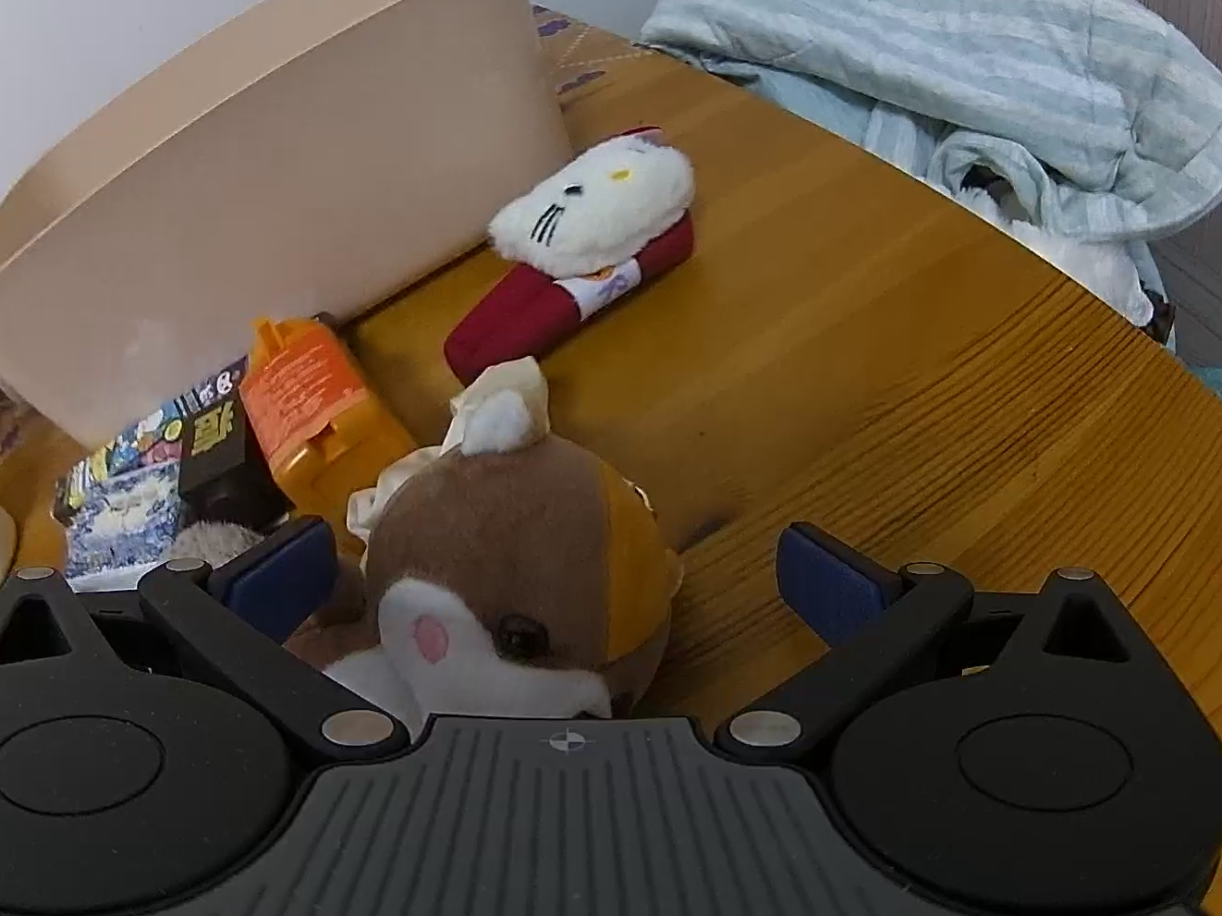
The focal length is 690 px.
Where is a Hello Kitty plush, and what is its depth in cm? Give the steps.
Position in the image: (602, 226)
Opposite edges: (460, 322), (691, 168)
Span in the image = sqrt((691 - 460)^2 + (322 - 168)^2) = 278 px
Actual span: about 9.6 cm
Distance from the camera = focal length * actual span / span in the image = 690 * 9.6 / 278 = 23.8 cm
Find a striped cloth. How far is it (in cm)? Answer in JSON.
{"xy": [946, 39], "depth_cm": 29.8}
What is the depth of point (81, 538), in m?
0.208
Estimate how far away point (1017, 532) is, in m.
0.147
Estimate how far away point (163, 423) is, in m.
0.251
